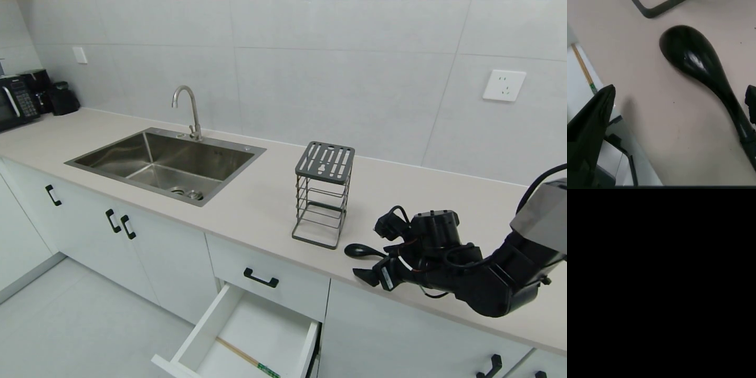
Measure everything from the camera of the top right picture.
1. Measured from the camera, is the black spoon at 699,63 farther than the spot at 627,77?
no
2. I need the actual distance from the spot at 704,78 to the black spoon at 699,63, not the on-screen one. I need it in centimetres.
Best guess: 1.3 cm.
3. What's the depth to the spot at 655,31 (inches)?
Somewhere near 6.8 in.
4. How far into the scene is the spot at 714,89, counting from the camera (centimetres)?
Looks like 13.6 cm.
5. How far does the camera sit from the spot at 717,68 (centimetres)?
13.7 cm from the camera.
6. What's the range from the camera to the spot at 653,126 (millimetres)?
Close to 153 mm.
